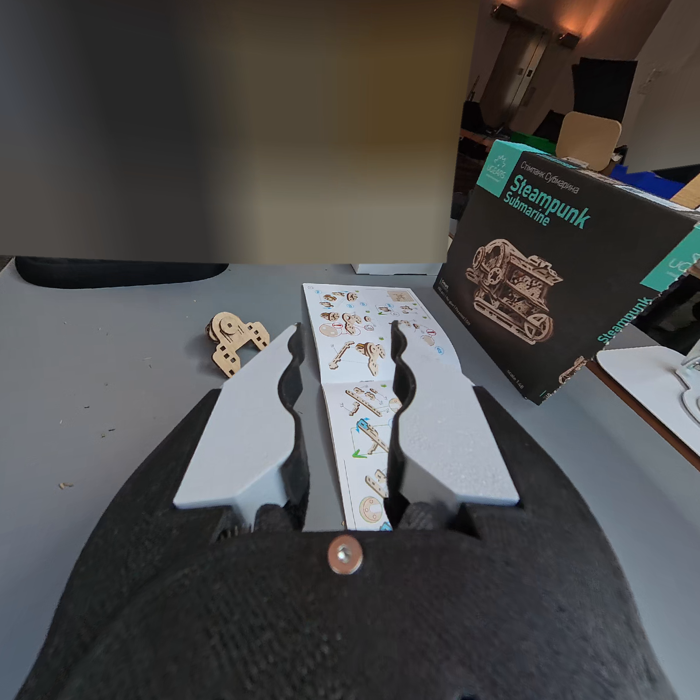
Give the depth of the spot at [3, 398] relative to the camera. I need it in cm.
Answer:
19.3 centimetres.
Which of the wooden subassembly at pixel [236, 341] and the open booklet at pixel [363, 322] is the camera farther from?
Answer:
The open booklet.
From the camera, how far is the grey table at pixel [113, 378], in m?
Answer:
0.218 metres.
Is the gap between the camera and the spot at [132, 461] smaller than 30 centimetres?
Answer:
Yep.
